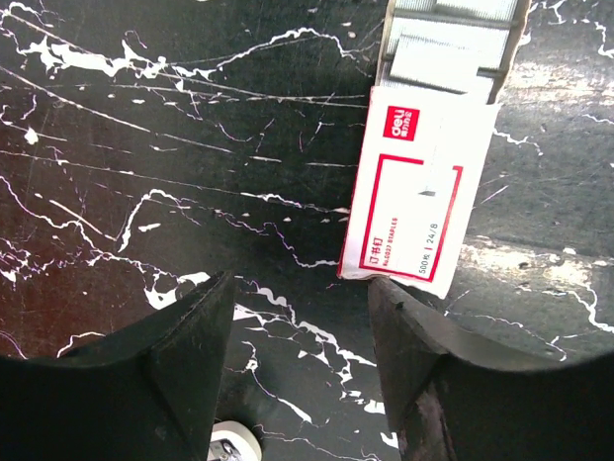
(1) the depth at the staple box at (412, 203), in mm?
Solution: 129 millimetres
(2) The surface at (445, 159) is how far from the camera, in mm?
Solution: 123 millimetres
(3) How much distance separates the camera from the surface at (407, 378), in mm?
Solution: 96 millimetres
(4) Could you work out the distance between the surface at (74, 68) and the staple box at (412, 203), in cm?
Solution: 14.2 centimetres
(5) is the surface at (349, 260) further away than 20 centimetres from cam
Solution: no
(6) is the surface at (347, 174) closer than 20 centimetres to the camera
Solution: yes
